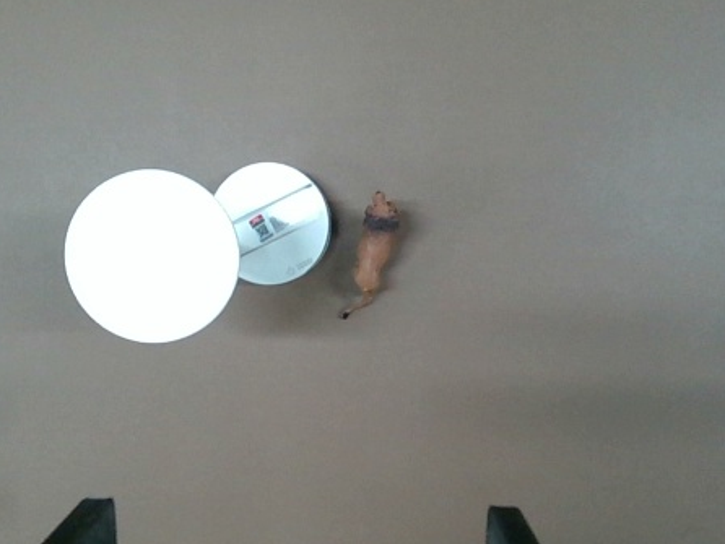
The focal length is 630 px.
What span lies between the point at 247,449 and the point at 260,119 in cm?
34.1

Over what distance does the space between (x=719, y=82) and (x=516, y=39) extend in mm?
199

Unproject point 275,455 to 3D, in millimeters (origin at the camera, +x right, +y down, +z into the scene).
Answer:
(-92, 194, 654)

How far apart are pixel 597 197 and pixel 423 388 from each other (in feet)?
0.844

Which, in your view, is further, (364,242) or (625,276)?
(625,276)

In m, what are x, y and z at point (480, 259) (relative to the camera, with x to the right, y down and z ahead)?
(0.117, -0.012, 0.637)

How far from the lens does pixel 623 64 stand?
2.046 feet

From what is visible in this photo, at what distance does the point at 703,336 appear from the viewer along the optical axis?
0.635m

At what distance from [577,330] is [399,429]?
0.680 feet

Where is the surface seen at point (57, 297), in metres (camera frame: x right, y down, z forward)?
(-0.323, 0.028, 0.653)

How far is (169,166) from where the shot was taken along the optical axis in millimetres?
641

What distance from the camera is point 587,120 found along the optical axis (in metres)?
0.627

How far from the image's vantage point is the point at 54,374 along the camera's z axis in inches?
25.92

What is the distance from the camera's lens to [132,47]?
63.6cm

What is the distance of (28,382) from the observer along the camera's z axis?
0.660 metres

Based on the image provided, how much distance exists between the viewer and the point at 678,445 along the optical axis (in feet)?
2.103

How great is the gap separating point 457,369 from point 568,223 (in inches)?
7.18

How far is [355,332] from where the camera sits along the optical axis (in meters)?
0.645

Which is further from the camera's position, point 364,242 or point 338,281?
point 338,281

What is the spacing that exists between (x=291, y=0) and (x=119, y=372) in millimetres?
419

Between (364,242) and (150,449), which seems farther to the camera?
(150,449)
